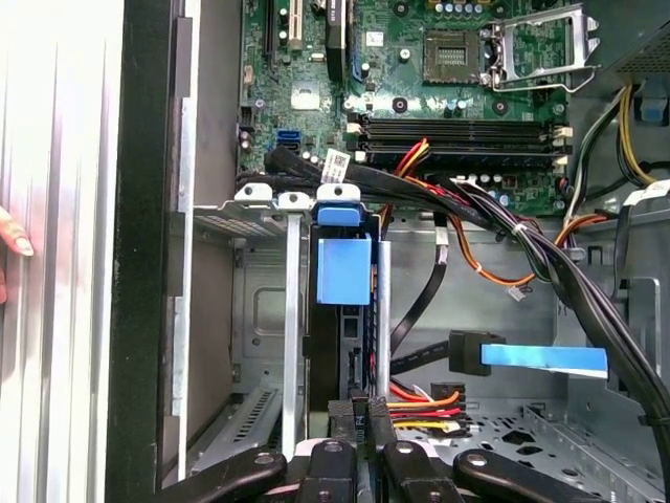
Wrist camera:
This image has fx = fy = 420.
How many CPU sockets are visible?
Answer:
There is one CPU socket.
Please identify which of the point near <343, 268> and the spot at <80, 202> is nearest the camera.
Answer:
the point near <343, 268>
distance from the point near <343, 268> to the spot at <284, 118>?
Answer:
about 18.5 centimetres
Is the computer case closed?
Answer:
No, the case is open and its insides are showing.
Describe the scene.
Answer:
An open computer case shows a green motherboard at the top and metal drive bays below. Bundles of black and multicoloured cables run across it, and there are blue plastic parts in the lower half. A gripper reaches in from the bottom edge, and some fingertips show at the left.
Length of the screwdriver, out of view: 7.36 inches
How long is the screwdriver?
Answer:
The screwdriver is 7.36 inches long.
